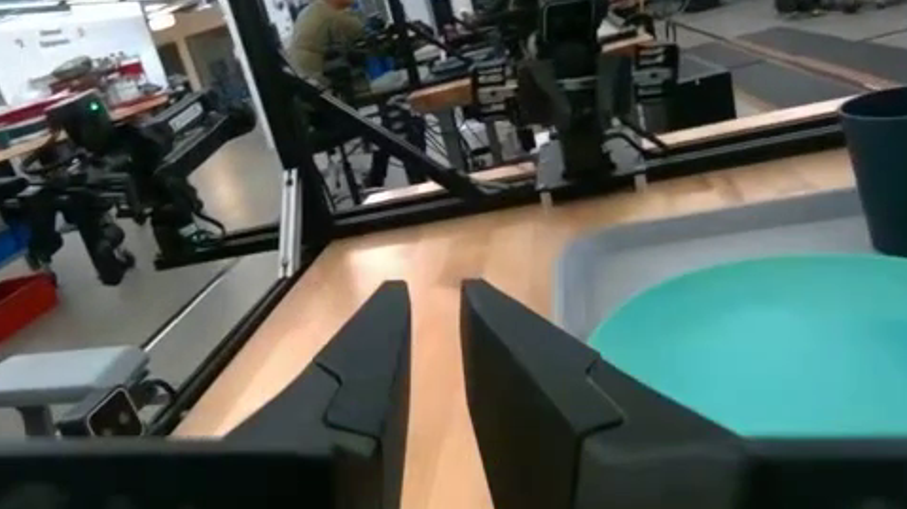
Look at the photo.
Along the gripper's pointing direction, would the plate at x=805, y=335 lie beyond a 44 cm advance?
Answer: no
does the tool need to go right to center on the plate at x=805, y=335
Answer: yes
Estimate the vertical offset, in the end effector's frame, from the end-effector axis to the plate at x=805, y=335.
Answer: down 15.5 cm
